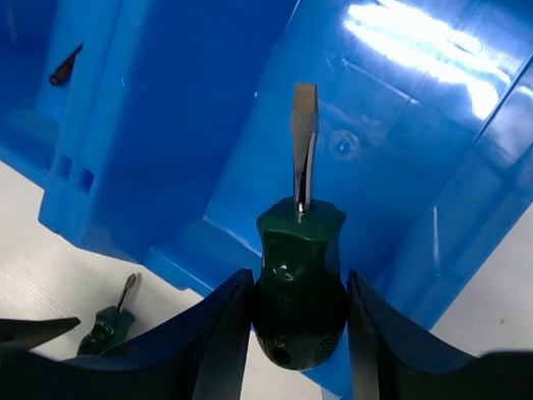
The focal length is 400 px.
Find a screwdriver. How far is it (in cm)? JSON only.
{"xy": [301, 294], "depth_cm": 12.2}
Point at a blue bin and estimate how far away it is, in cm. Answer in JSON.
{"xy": [461, 90], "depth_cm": 21.0}
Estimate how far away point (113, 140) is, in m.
0.155
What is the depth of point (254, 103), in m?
0.245
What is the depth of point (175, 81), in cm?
16.8
